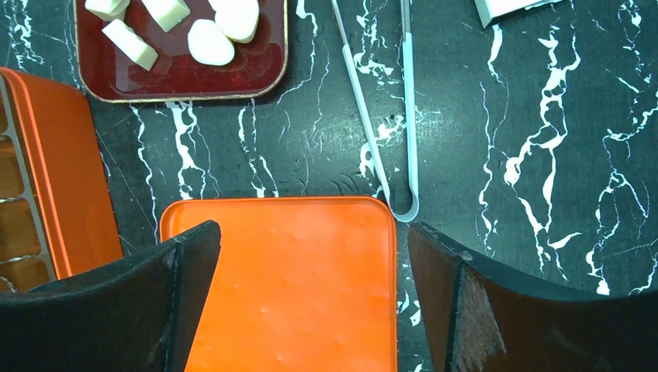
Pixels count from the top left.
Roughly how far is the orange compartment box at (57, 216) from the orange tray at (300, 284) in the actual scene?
About 18.2cm, straight-line.
